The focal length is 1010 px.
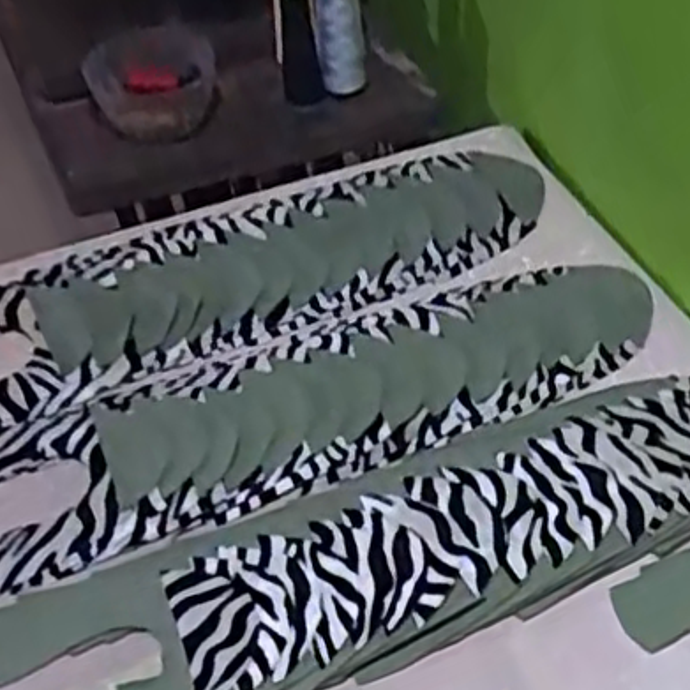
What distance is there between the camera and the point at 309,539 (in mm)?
682

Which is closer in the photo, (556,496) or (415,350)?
(556,496)

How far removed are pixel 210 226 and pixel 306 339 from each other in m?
0.156

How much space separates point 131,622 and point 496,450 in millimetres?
277

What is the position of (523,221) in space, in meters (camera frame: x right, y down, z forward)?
(0.165, -0.110, 0.949)

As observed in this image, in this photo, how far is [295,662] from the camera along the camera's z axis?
2.000 feet

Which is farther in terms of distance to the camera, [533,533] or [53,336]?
[53,336]

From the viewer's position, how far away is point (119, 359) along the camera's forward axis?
0.822 m

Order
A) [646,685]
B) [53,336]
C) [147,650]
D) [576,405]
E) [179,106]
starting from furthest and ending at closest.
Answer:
[179,106] > [53,336] > [576,405] > [147,650] > [646,685]

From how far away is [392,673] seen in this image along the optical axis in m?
0.603

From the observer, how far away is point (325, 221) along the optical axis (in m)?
0.946

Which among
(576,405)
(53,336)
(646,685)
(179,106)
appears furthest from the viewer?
(179,106)

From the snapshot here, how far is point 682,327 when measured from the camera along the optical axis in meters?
0.811

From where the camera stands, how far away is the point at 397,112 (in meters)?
1.152

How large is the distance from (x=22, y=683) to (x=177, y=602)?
0.105 meters

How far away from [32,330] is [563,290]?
1.434 ft

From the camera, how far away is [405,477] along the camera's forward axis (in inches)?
28.14

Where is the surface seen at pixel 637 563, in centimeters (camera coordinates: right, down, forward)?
(19.5, 14.5, 64.3)

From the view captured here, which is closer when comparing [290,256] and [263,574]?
[263,574]

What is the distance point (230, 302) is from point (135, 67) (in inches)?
13.61

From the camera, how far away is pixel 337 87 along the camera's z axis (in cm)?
112.8

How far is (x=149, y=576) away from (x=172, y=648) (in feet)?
0.193

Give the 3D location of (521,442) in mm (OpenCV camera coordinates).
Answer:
(129, 71, 728)
